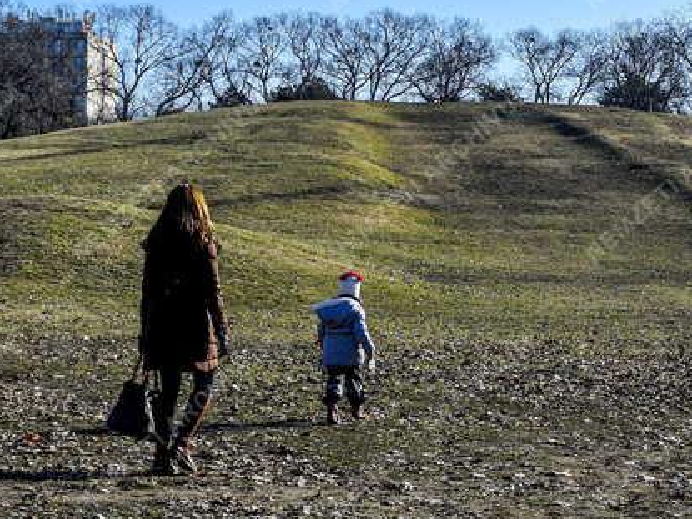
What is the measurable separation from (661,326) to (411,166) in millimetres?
35947

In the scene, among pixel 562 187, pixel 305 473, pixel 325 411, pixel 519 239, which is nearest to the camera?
pixel 305 473

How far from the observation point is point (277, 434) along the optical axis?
15.8m

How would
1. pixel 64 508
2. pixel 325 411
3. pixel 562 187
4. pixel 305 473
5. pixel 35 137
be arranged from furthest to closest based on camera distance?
pixel 35 137
pixel 562 187
pixel 325 411
pixel 305 473
pixel 64 508

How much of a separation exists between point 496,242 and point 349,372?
109 ft

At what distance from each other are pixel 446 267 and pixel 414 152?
1086 inches

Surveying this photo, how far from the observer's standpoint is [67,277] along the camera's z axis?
3263cm

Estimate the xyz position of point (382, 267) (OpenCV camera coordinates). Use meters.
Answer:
(1.18, 0.25, 41.18)

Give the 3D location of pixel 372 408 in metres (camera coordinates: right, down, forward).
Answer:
(0.38, 2.03, 18.01)

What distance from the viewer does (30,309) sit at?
28.7 metres

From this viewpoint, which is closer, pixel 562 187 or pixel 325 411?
pixel 325 411

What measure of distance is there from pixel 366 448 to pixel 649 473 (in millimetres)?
3242

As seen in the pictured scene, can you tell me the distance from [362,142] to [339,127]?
3986mm

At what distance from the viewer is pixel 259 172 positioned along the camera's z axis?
58.8 metres

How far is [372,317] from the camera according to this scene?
101ft

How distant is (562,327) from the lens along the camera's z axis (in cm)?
2946

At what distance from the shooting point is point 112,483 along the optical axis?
41.5ft

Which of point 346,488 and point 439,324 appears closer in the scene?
point 346,488

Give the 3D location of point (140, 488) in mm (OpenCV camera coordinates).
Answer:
(-1923, 2133, 12442)

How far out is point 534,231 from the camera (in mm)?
51885

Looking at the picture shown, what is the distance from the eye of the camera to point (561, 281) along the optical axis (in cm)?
4115

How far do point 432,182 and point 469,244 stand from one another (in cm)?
1333
